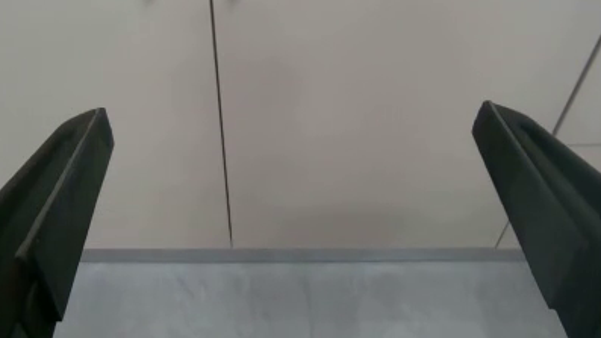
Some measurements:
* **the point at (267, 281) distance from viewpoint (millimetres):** 764
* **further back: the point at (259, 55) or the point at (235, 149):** point at (235, 149)
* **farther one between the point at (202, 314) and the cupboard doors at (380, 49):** point at (202, 314)
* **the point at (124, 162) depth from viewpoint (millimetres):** 551
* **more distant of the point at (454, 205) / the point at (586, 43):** point at (454, 205)
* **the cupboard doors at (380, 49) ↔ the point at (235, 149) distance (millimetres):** 189
